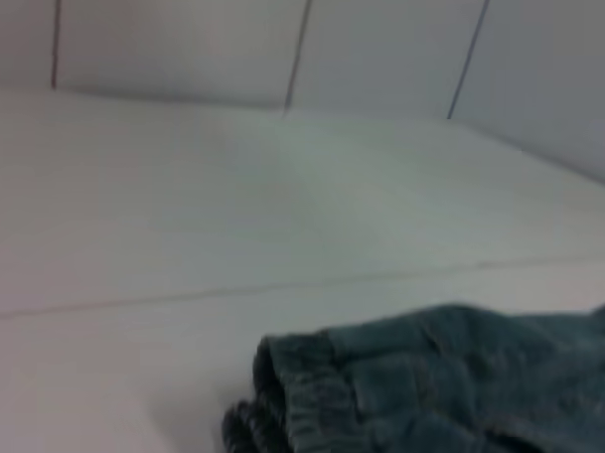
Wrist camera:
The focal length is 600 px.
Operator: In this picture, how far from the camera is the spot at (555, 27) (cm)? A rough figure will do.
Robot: approx. 112 cm
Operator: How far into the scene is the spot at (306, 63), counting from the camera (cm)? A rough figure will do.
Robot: approx. 108 cm
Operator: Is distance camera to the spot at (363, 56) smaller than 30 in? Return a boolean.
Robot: false
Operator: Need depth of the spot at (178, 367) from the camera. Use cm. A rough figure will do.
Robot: approx. 37 cm
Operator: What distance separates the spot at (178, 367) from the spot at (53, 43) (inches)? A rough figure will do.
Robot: approx. 26 in
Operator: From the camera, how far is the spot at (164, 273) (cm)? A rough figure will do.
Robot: approx. 47 cm
